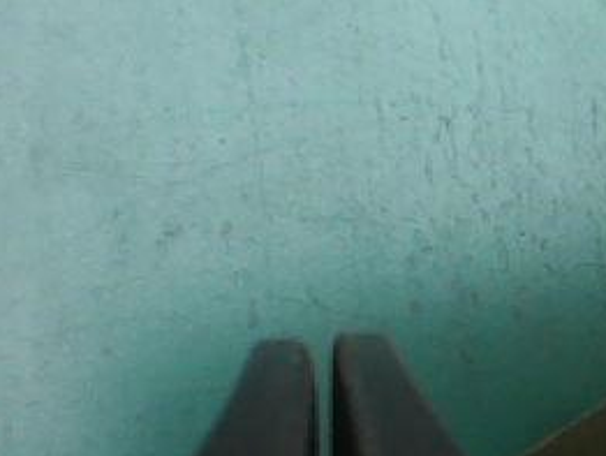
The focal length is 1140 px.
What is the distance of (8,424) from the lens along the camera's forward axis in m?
0.285

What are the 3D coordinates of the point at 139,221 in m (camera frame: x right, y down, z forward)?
(-0.044, -0.002, 0.312)

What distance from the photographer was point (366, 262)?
0.347 m

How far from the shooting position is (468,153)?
0.375 metres

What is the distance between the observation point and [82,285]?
0.984ft

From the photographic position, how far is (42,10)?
0.307m

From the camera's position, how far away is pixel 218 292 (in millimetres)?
321

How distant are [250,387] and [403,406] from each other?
0.014 m

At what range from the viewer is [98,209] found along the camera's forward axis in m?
0.306

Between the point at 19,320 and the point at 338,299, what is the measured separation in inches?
3.73

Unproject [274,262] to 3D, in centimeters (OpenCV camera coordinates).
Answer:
(-0.8, 1.0, 33.2)

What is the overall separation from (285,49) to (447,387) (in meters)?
0.113

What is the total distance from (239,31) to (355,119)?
0.046 meters

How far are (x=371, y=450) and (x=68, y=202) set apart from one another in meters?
0.220

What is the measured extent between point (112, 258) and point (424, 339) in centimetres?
10.0

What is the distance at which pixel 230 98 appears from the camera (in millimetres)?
334

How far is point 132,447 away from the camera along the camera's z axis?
301 millimetres

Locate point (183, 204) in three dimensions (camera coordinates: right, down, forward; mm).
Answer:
(-33, -7, 320)
